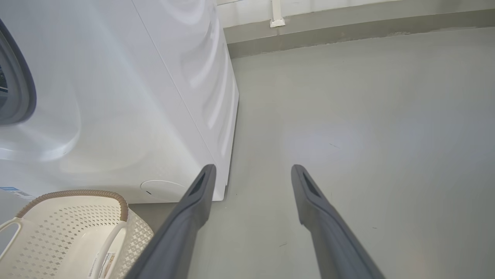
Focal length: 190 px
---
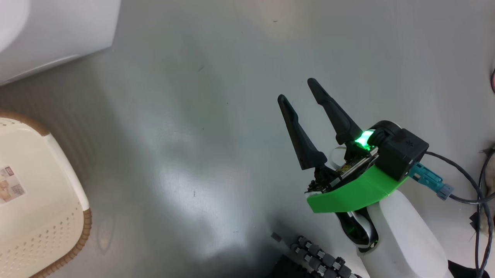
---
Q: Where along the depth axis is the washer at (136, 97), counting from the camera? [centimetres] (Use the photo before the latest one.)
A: The z-distance from the camera to the washer at (136, 97) is 20.4 cm.
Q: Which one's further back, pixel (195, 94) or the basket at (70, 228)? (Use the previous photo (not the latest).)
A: Out of pixel (195, 94) and the basket at (70, 228), the one further from the camera is the basket at (70, 228).
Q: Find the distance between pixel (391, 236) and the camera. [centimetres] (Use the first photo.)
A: The z-distance from the camera to pixel (391, 236) is 32.0 cm.
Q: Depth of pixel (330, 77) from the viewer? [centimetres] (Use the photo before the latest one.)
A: From the lens, pixel (330, 77) is about 63.0 cm away.
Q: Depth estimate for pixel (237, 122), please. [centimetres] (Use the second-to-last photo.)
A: The image puts pixel (237, 122) at a depth of 58.0 cm.
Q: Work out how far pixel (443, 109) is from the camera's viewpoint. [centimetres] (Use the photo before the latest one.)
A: The distance from the camera to pixel (443, 109) comes out to 46.2 cm.
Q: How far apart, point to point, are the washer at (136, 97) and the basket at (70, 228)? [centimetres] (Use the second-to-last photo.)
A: Going straight from the washer at (136, 97) to the basket at (70, 228) covers 43.7 cm.
